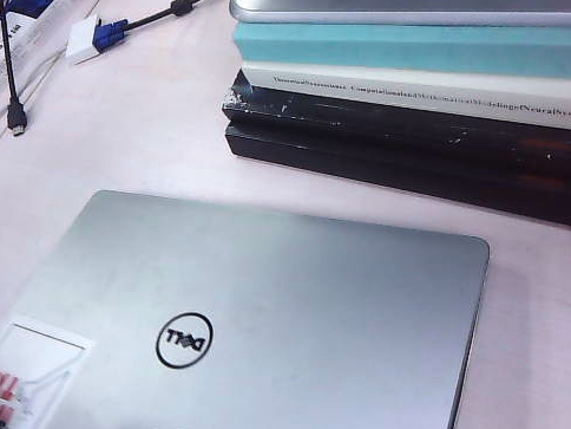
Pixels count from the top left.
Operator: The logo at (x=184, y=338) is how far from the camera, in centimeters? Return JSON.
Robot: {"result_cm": 37}
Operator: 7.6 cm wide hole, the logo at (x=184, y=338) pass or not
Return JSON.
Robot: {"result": true}
